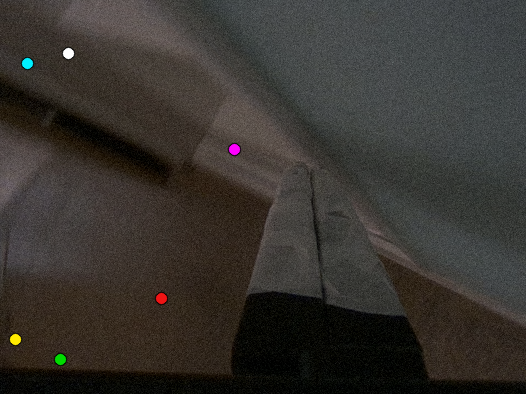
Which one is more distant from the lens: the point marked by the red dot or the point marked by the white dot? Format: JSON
{"estimate": "point marked by the red dot"}
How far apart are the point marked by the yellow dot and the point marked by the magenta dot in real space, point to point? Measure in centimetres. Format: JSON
{"estimate_cm": 117.2}
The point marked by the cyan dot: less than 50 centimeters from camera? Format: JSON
{"estimate": false}
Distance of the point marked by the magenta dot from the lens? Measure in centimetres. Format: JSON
{"estimate_cm": 99.5}
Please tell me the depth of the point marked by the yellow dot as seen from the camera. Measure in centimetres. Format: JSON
{"estimate_cm": 136.9}
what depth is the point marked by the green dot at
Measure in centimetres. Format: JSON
{"estimate_cm": 122.1}
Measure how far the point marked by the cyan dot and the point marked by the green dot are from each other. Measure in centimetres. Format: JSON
{"estimate_cm": 101.0}
